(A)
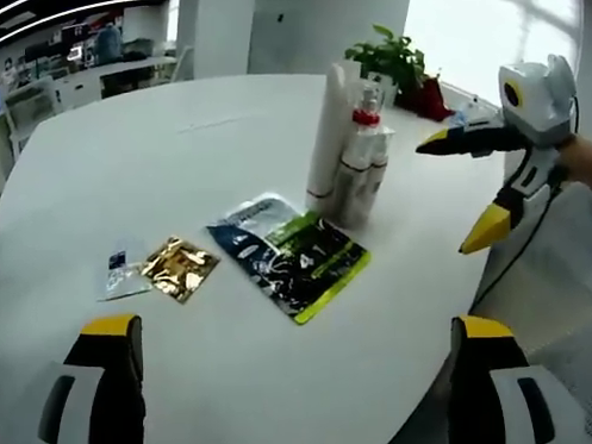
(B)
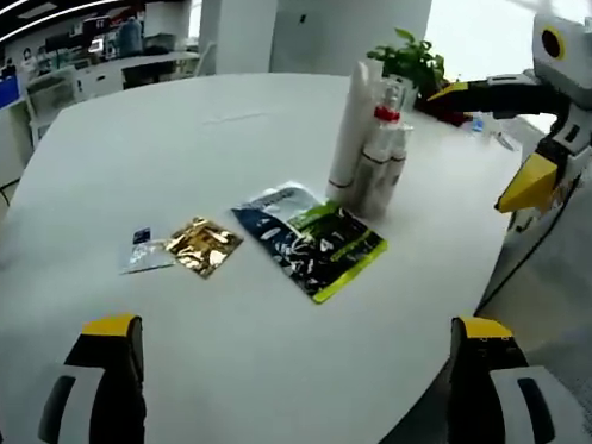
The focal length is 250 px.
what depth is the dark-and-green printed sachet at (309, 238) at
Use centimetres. 27 centimetres
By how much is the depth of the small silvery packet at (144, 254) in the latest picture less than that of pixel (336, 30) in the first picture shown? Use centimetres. 201 centimetres
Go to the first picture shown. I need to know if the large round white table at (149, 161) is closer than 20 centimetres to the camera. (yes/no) no
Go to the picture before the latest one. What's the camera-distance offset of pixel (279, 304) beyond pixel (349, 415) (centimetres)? 7 centimetres
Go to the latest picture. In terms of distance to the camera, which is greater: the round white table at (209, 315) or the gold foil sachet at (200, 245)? the gold foil sachet
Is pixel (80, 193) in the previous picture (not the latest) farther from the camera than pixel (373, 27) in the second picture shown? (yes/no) no
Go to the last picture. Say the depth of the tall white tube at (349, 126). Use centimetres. 25 centimetres
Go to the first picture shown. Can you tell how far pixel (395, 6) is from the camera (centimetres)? 169 centimetres
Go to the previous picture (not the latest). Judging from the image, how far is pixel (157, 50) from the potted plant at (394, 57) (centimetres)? 445 centimetres
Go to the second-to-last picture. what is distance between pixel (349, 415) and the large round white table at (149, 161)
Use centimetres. 44 centimetres
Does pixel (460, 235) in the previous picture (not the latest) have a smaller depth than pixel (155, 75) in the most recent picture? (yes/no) yes
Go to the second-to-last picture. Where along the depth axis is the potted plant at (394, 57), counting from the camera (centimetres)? 80 centimetres
